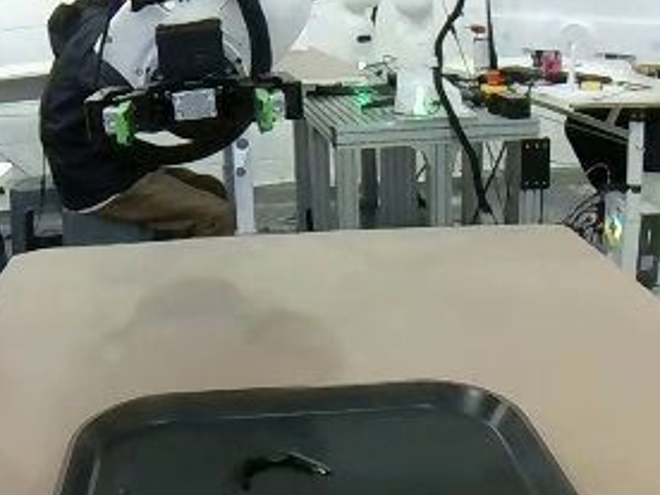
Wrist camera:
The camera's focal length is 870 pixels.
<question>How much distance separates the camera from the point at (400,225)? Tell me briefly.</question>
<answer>Along the camera's viewing axis, the point at (400,225) is 267.0 cm out.</answer>
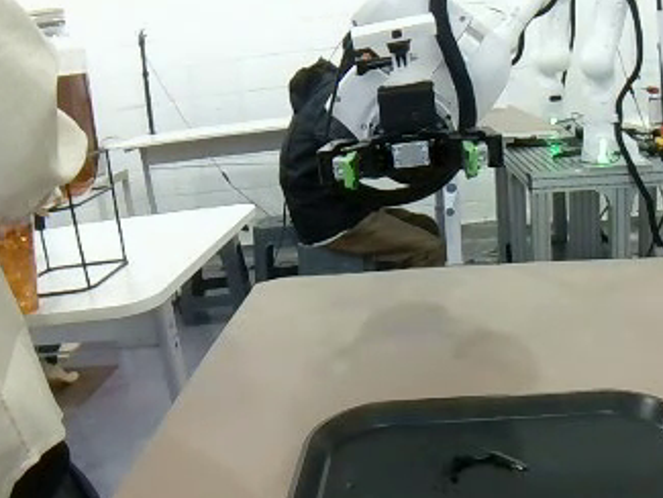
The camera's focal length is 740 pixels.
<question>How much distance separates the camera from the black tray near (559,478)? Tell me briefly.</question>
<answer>Along the camera's viewing axis, the black tray near (559,478) is 43.0 cm out.</answer>
